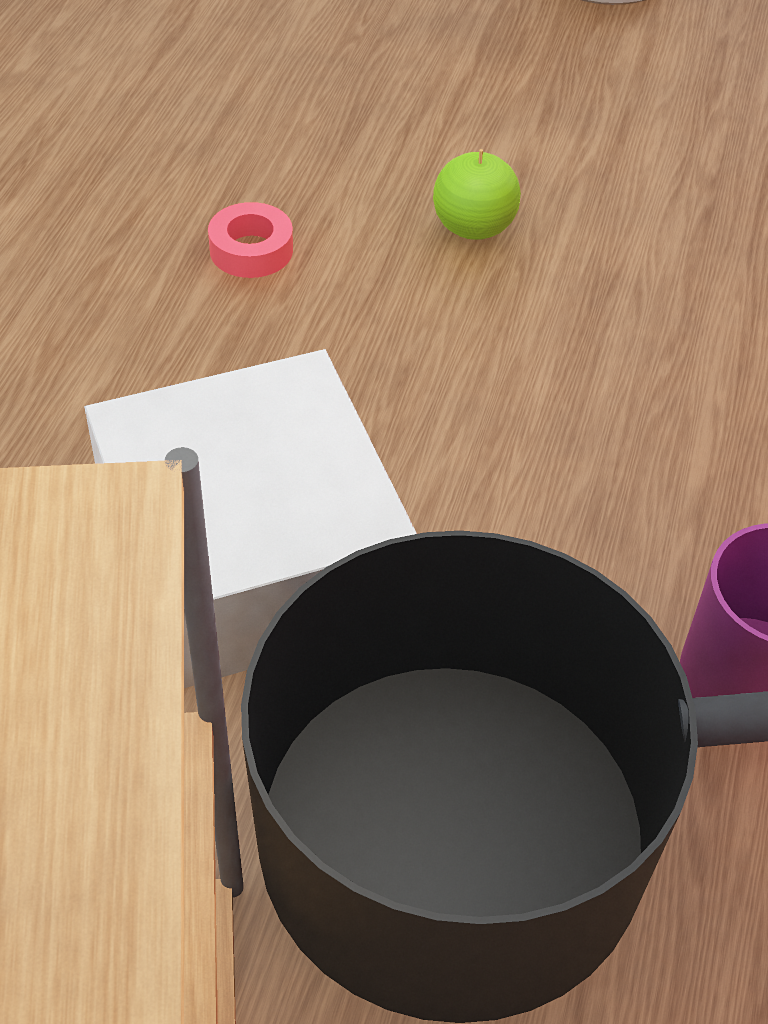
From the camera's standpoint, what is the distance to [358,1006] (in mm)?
655

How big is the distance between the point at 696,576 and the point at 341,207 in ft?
1.28

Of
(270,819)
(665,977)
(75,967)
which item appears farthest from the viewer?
(665,977)

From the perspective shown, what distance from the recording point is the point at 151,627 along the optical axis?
411 mm

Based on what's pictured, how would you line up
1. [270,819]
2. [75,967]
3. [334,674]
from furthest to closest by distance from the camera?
1. [334,674]
2. [270,819]
3. [75,967]

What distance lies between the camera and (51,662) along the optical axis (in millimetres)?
402

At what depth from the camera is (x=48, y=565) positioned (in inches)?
16.70

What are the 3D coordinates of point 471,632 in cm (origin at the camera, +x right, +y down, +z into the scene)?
(4.6, 6.3, 74.5)

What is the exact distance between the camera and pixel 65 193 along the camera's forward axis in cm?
102.9

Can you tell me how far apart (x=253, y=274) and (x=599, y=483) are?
0.28 m

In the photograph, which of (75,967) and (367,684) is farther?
(367,684)

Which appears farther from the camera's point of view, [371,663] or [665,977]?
[371,663]

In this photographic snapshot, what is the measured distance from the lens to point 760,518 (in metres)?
0.85

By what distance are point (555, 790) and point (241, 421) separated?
262 millimetres

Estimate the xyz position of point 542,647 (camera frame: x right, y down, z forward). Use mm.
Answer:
(82, 70, 736)

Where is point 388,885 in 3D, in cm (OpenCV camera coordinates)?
(0.2, 18.1, 68.9)

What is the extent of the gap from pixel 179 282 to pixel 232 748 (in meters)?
0.37

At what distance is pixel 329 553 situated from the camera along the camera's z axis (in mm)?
732

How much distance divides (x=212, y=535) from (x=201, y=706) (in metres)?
0.19

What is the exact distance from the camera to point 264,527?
0.74 meters

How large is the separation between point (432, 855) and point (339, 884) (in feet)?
0.44

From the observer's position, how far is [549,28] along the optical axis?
3.895 feet
